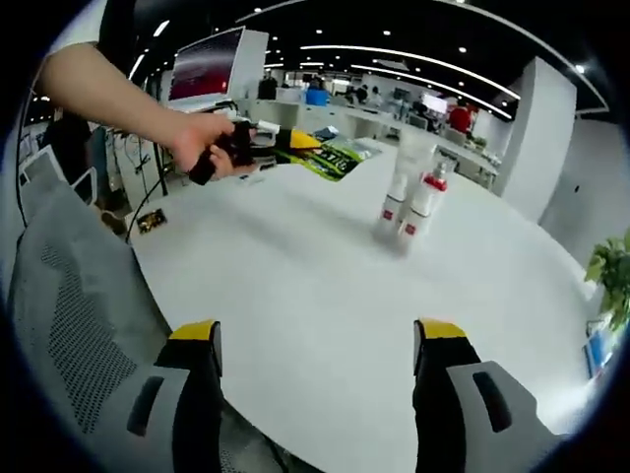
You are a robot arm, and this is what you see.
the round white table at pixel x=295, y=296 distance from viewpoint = 9.8 inches
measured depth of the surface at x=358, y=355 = 7.7 inches
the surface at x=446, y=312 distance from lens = 9.7 inches
